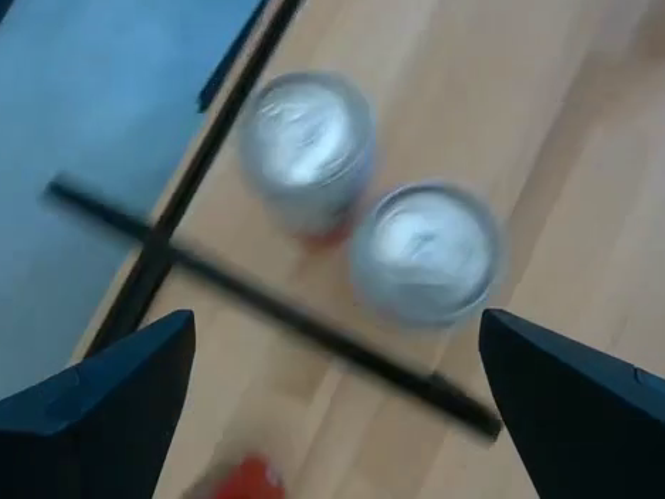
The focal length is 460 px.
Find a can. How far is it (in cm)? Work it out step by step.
Pixel: (305, 153)
Opposite edges: (240, 154), (373, 154)
Span in pixels = 373 - 240 = 133 px
Actual span ~ 5.8 cm
Distance from the camera = focal length * actual span / span in pixels = 460 * 5.8 / 133 = 20.1 cm
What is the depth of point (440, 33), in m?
0.323
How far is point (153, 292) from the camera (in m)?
0.362
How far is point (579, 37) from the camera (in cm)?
31.0
